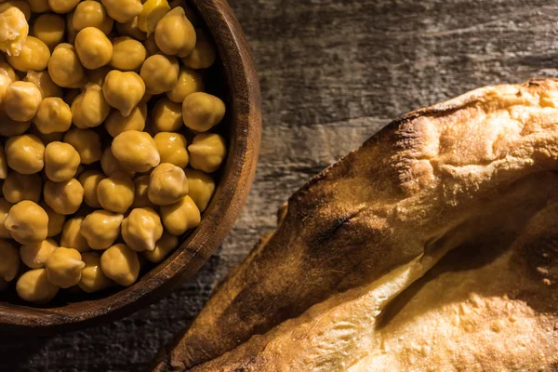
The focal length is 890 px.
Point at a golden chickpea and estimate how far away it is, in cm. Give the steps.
Position in the image: (175, 33)
Edges: (171, 10), (180, 56)
Size in pixels = sqrt((180 - 171)**2 + (56 - 10)**2) = 47 px
True size ~ 1.2 cm
Distance from the camera = focal length * true size / size in pixels = 890 * 1.2 / 47 = 22.7 cm
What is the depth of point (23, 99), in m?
0.239
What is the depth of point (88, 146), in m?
0.250
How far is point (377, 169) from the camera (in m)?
0.238
